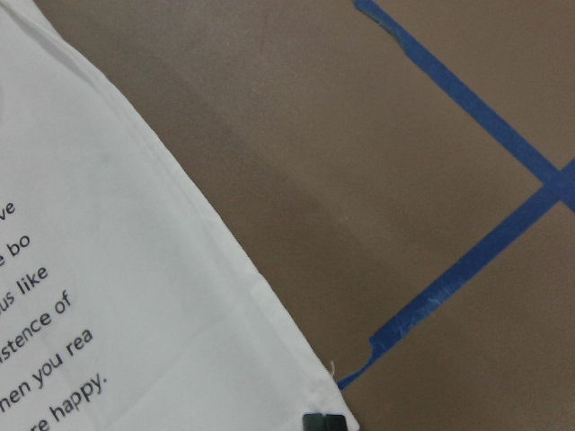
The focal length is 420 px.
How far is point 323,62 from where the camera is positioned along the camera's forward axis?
0.753 ft

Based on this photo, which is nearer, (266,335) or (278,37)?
(266,335)

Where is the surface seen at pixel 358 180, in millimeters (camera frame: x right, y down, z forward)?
(36, -17, 214)

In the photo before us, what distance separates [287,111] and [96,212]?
0.395ft

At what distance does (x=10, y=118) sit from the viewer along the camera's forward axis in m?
0.254

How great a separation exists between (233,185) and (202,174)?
0.019 metres

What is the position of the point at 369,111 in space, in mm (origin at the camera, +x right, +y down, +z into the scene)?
(43, -54, 220)

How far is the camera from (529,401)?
0.603ft

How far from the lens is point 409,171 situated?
0.211 metres

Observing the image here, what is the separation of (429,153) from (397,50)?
0.060 m

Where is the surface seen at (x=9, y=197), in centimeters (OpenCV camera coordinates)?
(-16.4, -1.0, 24.4)

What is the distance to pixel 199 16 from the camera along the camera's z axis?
0.811ft

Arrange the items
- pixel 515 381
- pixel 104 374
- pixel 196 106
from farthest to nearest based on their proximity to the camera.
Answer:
1. pixel 196 106
2. pixel 104 374
3. pixel 515 381

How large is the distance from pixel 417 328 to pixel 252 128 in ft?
0.438

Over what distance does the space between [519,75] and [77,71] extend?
0.249m

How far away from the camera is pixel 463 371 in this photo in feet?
0.624

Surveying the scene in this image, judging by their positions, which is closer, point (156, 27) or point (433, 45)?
point (433, 45)

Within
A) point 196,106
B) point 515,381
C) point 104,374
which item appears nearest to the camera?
point 515,381

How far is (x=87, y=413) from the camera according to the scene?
0.211m

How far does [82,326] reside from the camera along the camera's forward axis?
0.727 feet

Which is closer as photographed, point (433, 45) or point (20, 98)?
point (433, 45)

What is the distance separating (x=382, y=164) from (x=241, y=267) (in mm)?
89

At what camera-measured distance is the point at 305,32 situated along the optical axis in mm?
235
